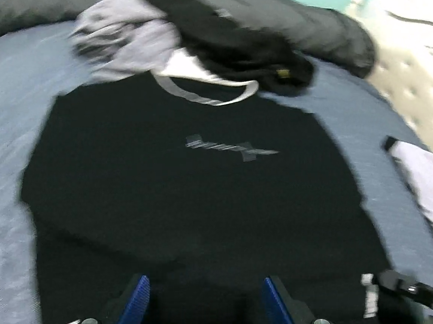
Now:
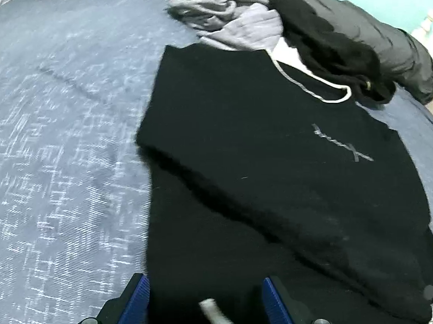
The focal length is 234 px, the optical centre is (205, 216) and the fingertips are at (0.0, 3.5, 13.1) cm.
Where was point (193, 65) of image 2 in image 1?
[77, 108]
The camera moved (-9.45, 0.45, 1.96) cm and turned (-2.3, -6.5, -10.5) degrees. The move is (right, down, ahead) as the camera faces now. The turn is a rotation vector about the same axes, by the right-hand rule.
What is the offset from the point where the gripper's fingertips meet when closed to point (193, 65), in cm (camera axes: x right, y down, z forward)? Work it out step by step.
In image 1: (77, 108)
Lens distortion: too large to triangulate
Depth ≈ 23.4 cm
Right of the camera ≈ -1.4 cm
Down from the camera ≈ -17.8 cm
Offset = (right, down, depth) − fingertips = (-1.4, -17.8, 23.4) − (0.0, 3.5, 13.1) = (-1.4, -21.3, 10.3) cm
Between the fingers? no
